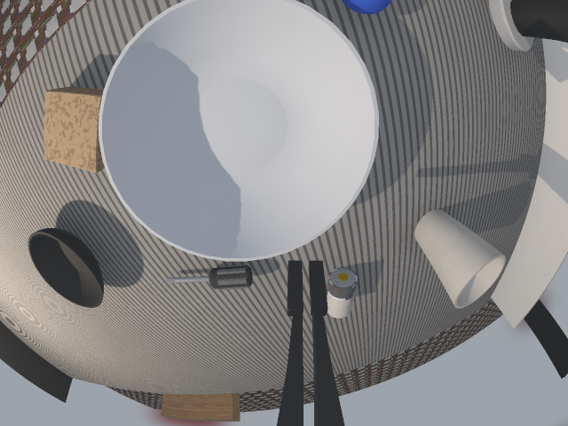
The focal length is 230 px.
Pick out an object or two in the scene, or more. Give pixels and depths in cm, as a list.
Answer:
- box (73, 127): 11.4 cm
- bowl (238, 127): 16.5 cm
- battery (341, 292): 23.7 cm
- screwdriver (222, 278): 22.2 cm
- cup (459, 256): 17.0 cm

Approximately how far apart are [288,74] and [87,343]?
25.36 inches

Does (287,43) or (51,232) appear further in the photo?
(51,232)

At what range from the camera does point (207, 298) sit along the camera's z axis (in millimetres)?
266

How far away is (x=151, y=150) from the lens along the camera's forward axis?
0.495ft

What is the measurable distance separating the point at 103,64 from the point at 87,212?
0.153m

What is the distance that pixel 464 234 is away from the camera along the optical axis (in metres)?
0.181

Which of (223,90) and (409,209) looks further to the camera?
(409,209)

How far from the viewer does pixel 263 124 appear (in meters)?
0.167

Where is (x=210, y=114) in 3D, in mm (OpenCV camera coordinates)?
(-55, -74, 157)

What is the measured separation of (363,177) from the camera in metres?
0.149

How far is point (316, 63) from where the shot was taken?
0.129 m

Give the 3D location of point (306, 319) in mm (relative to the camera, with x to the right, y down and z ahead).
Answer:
(33, 155, 311)

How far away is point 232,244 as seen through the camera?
17.8 centimetres

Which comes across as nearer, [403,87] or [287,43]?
[287,43]

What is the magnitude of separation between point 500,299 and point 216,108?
0.793 metres

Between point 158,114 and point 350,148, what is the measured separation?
0.469 ft

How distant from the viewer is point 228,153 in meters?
0.175
